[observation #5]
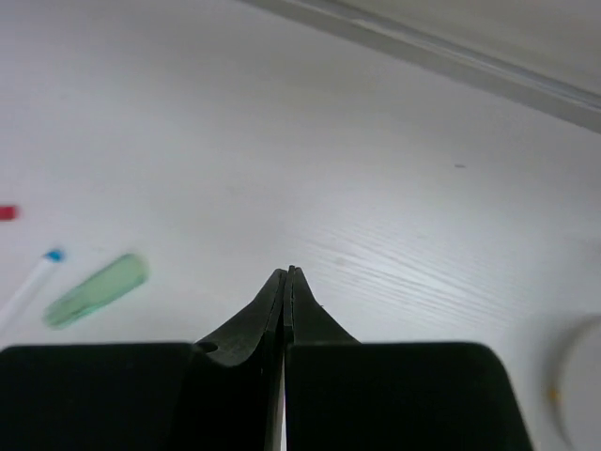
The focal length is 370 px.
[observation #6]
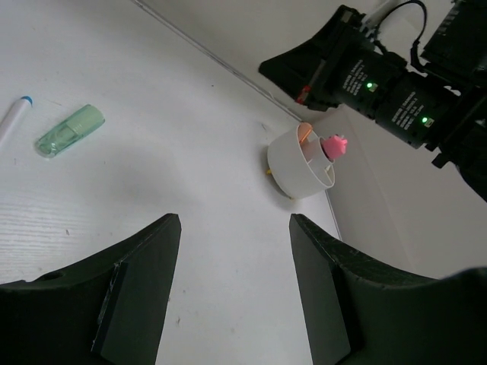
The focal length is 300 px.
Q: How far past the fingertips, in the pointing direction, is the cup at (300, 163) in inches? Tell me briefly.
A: That'd be 12.4 inches.
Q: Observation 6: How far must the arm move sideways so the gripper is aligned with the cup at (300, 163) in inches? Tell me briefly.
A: It's 4.5 inches to the right.
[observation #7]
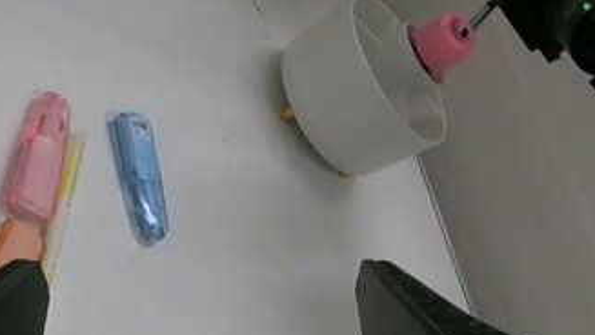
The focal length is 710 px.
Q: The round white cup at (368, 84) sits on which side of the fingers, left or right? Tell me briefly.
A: The answer is right.
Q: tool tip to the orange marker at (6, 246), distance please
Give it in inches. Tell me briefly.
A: 8.5 inches away.
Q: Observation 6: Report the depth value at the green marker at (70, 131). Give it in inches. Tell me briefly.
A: Somewhere near 12.2 inches.
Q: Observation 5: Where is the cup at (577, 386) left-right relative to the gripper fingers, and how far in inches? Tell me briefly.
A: 9.4 inches to the right to line up with the cup at (577, 386).
